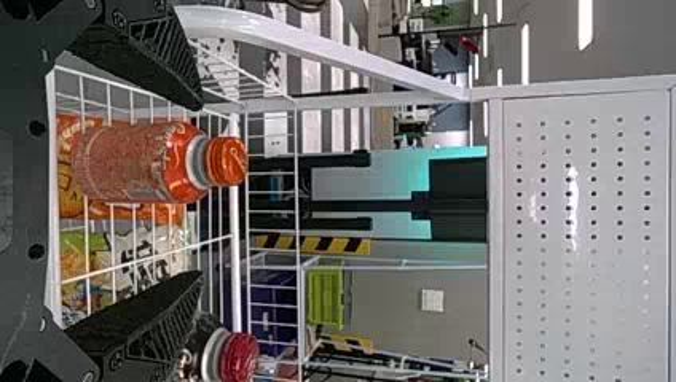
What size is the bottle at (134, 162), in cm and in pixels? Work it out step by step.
Actual span ≈ 13.7 cm
Edge pixels: (72, 162), (247, 162)
Span in pixels = 247 - 72 = 175 px
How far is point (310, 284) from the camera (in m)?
1.931
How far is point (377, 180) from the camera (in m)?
2.149
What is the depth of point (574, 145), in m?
0.381
